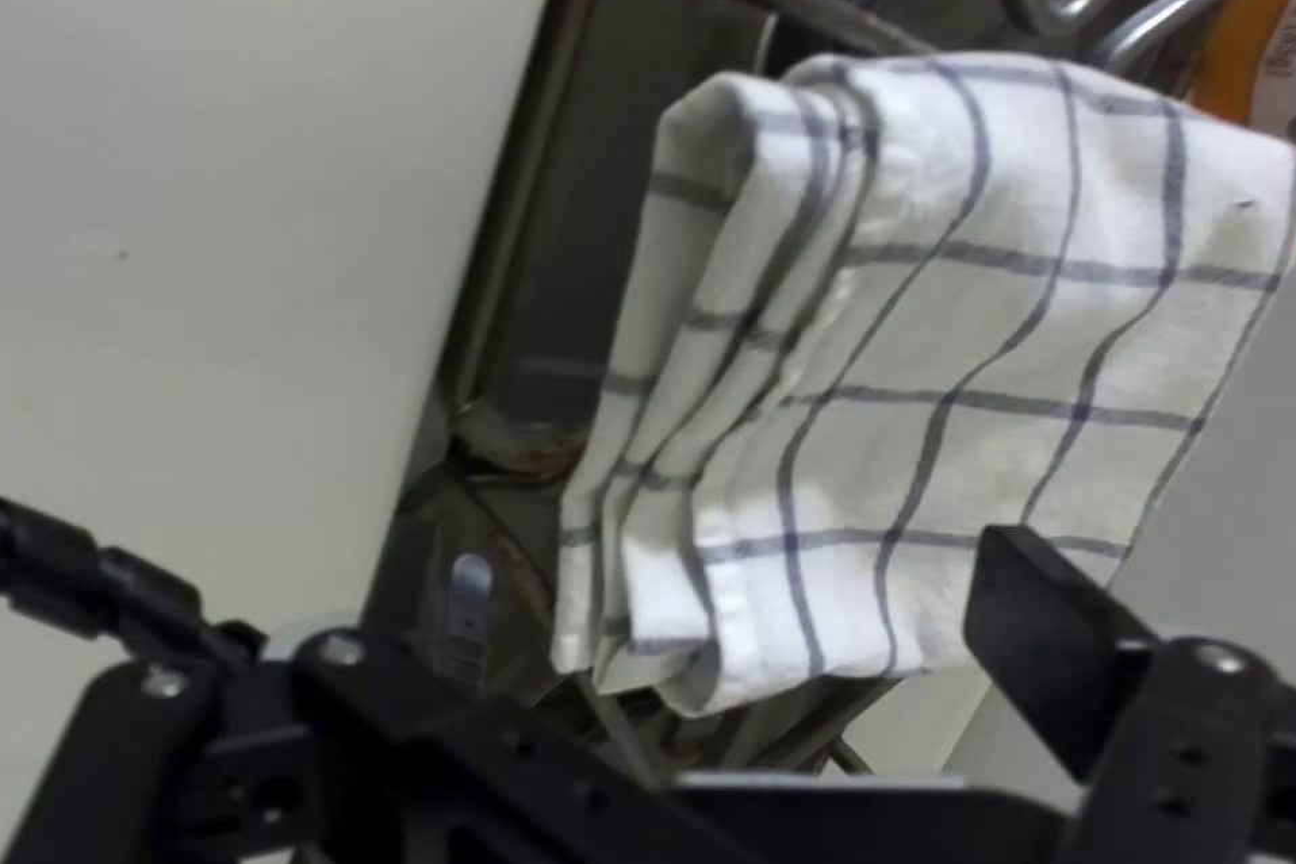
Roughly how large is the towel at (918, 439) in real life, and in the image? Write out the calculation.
Real span: about 14.0 cm
Endpoints: (856, 678), (1020, 54)
Span in pixels = sqrt((1020 - 856)^2 + (678 - 54)^2) = 645 px
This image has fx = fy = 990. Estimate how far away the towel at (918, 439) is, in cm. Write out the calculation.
Distance = focal length * real span / span in pixels = 990 * 14.0 / 645 = 21.5 cm
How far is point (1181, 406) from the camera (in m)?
0.251
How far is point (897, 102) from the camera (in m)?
0.170
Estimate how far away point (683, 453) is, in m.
0.202
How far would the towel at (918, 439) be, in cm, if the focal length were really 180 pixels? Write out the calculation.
Distance = focal length * real span / span in pixels = 180 * 14.0 / 645 = 3.9 cm
